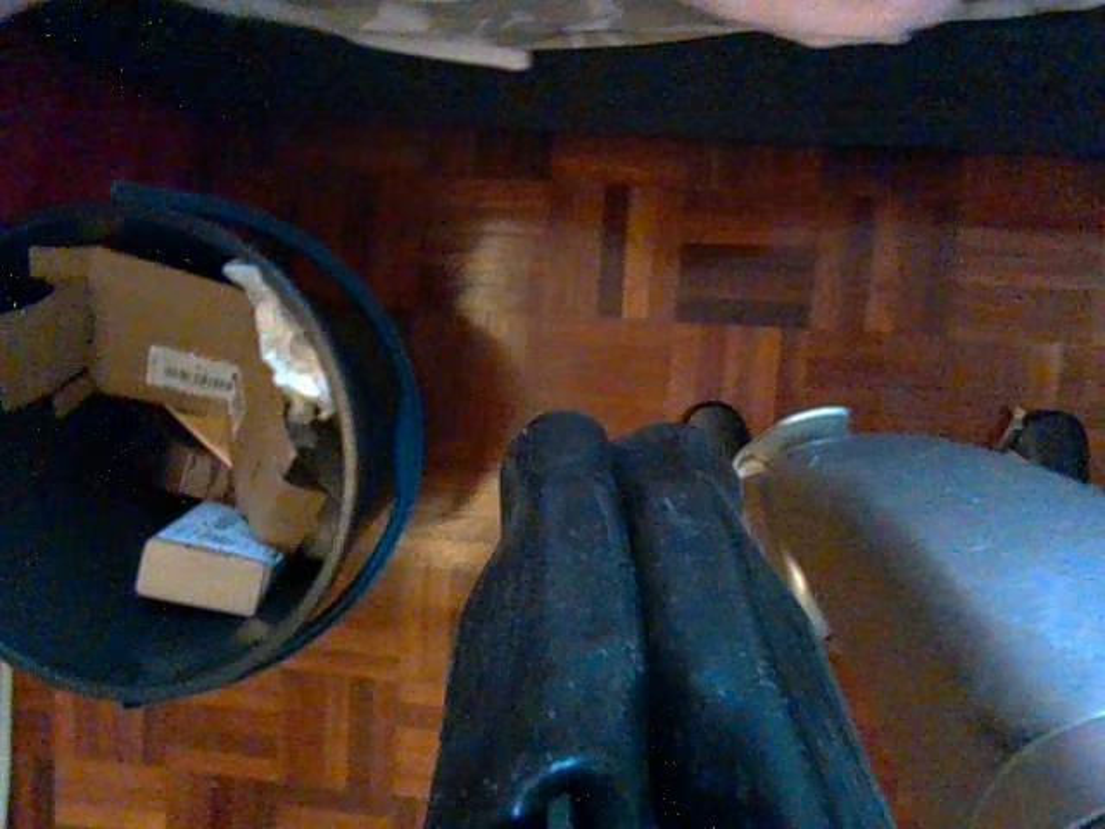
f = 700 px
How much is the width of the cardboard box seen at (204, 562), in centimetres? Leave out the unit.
8.5
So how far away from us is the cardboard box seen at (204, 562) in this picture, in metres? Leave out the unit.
0.484
